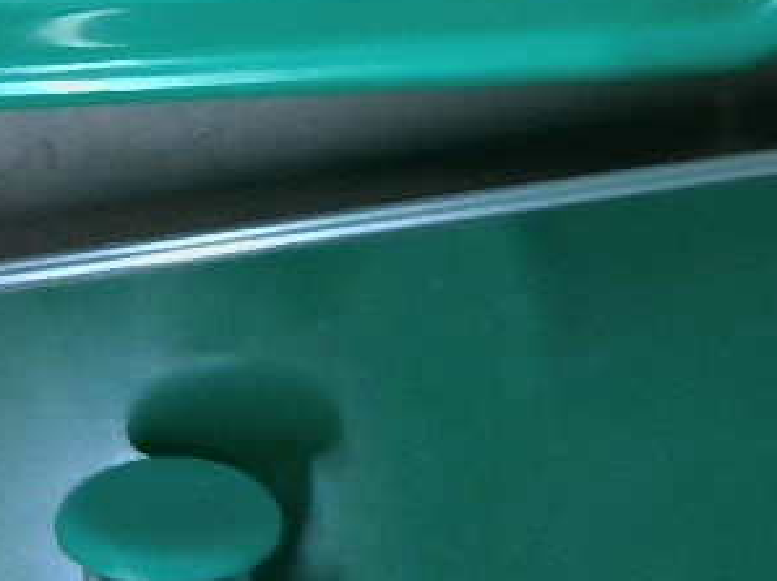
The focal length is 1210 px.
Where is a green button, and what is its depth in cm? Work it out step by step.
Location: (162, 530)
Edges: (56, 527), (280, 527)
Size in the image = 280 - 56 = 224 px
True size: about 3.8 cm
Distance from the camera = focal length * true size / size in the image = 1210 * 3.8 / 224 = 20.5 cm
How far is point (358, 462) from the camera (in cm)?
20.9
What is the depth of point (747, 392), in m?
0.203
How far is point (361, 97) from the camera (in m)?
0.267
